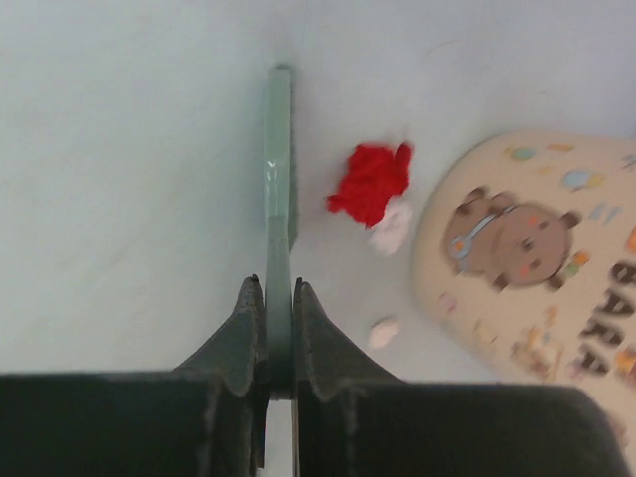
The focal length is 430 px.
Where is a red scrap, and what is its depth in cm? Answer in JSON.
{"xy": [375, 181], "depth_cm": 30.9}
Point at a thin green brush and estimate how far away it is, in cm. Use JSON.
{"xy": [275, 290], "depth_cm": 12.3}
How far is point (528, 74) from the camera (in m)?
0.375
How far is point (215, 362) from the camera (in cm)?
7.8
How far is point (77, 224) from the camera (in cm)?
22.5
